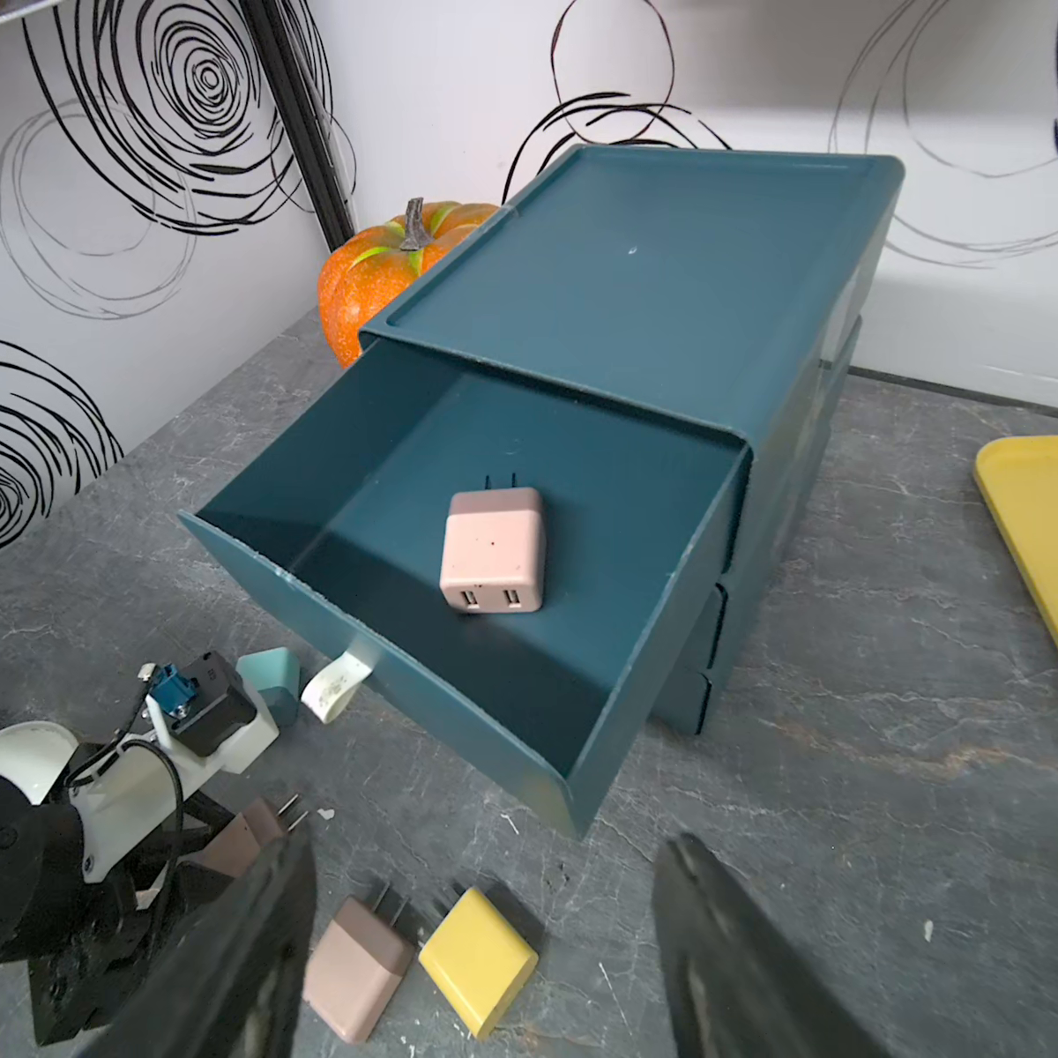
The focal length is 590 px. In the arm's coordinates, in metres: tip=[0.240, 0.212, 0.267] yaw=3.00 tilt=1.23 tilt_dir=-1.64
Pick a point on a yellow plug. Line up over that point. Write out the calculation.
Yellow plug: at (479, 960)
Going straight down, the gripper lands at: (600, 1042)
Gap right in the picture: about -0.052 m
Gap up in the picture: about 0.027 m
Picture right, in the arm's axes = (cos(yaw), sin(yaw)) = (cos(3.00), sin(3.00)) = (-0.990, 0.141)
Picture up, in the arm's axes = (-sin(yaw), cos(yaw)) = (-0.141, -0.990)
Move = gap right * picture right + gap up * picture up = -0.052 * (-0.990, 0.141) + 0.027 * (-0.141, -0.990) = (0.048, -0.034) m
Goal = tip + move = (0.240, 0.212) + (0.048, -0.034) = (0.288, 0.178) m
Distance to move = sqrt(0.048^2 + (-0.034)^2) = 0.059 m
Lined up to begin with (within 0.02 m)? 0.059 >= 0.02, so no
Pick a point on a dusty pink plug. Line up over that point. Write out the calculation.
Dusty pink plug: at (496, 531)
Going straight down, the gripper lands at: (600, 1042)
Gap right in the picture: about -0.012 m
Gap up in the picture: about 0.140 m
Picture right, in the arm's axes = (cos(yaw), sin(yaw)) = (cos(3.00), sin(3.00)) = (-0.990, 0.141)
Picture up, in the arm's axes = (-sin(yaw), cos(yaw)) = (-0.141, -0.990)
Move = gap right * picture right + gap up * picture up = -0.012 * (-0.990, 0.141) + 0.140 * (-0.141, -0.990) = (-0.008, -0.140) m
Goal = tip + move = (0.240, 0.212) + (-0.008, -0.140) = (0.232, 0.072) m
Distance to move = sqrt((-0.008)^2 + (-0.140)^2) = 0.140 m
Lined up to begin with (within 0.02 m)? 0.140 >= 0.02, so no
